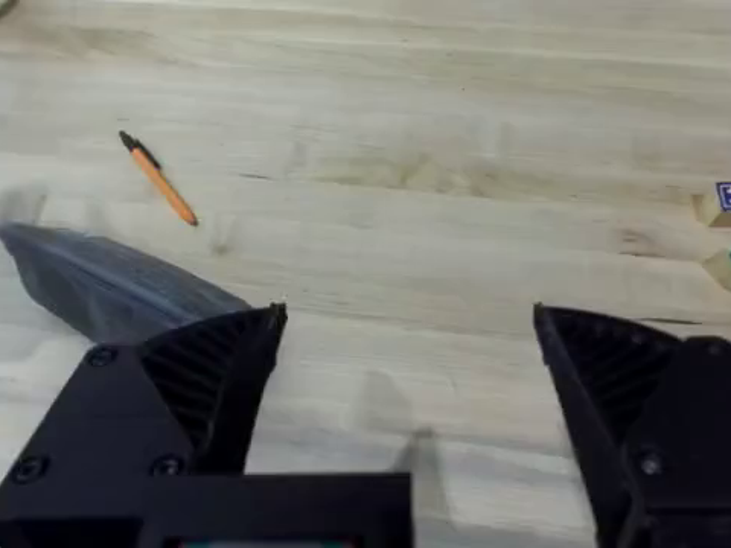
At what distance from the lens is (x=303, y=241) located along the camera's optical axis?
528mm

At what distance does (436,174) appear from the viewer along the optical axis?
53.9 centimetres

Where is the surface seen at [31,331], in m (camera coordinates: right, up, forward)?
(-0.303, -0.052, 0.530)

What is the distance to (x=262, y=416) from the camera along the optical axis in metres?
0.469

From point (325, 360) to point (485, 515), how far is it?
0.579ft

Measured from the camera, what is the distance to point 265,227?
0.540 m

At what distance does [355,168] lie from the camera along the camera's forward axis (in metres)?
0.554

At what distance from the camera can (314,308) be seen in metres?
0.500

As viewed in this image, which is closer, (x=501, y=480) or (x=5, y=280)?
(x=501, y=480)

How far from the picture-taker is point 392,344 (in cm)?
47.7

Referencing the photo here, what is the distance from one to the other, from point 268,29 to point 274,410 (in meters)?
0.435

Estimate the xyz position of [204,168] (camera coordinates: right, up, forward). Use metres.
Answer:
(-0.162, 0.108, 0.578)

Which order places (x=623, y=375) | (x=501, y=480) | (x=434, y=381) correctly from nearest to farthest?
(x=623, y=375), (x=501, y=480), (x=434, y=381)

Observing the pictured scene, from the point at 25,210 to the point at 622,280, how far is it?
0.582 meters

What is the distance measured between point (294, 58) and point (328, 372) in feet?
1.176

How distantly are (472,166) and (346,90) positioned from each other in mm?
165

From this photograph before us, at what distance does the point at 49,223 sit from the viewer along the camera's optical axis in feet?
1.890

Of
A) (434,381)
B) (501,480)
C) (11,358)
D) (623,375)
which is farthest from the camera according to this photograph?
(11,358)

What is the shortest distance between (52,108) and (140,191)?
0.549ft

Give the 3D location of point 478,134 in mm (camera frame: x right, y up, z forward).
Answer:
(114, 140, 551)

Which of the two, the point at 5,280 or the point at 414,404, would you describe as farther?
the point at 5,280

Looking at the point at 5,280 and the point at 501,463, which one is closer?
the point at 501,463

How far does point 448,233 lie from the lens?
51.2 centimetres
